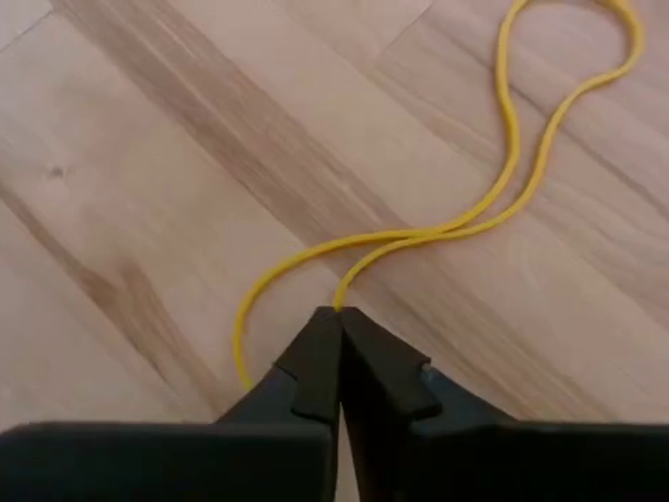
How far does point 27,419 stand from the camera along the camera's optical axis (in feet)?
0.312

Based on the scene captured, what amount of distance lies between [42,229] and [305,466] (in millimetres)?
100

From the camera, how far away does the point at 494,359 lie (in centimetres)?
10.6

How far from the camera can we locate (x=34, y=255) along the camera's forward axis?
0.103m

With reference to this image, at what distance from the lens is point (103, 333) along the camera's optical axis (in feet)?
0.330

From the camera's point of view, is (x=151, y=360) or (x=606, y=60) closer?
(x=151, y=360)

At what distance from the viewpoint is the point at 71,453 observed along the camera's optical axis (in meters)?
0.034

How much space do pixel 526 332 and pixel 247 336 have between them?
2.56 inches

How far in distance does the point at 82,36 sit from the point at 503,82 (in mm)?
113

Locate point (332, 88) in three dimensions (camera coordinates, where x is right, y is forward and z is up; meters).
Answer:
(-0.001, 0.118, 0.042)

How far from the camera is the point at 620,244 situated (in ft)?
0.378

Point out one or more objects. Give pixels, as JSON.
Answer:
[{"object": "yellow rubber band", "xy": [512, 151]}]

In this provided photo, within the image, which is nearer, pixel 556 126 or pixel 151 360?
pixel 151 360

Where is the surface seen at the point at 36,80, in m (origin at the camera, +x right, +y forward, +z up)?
(-0.079, 0.113, 0.045)

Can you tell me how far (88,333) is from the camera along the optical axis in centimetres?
10.0

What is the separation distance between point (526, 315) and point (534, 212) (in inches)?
1.01

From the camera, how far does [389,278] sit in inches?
4.28
